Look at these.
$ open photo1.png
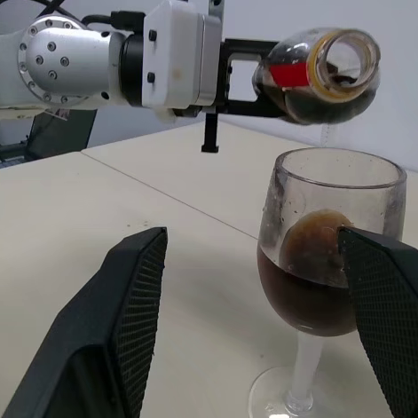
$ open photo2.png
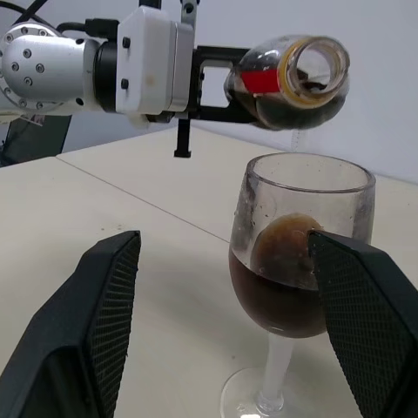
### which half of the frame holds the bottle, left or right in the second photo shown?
right

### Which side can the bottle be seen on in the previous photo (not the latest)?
right

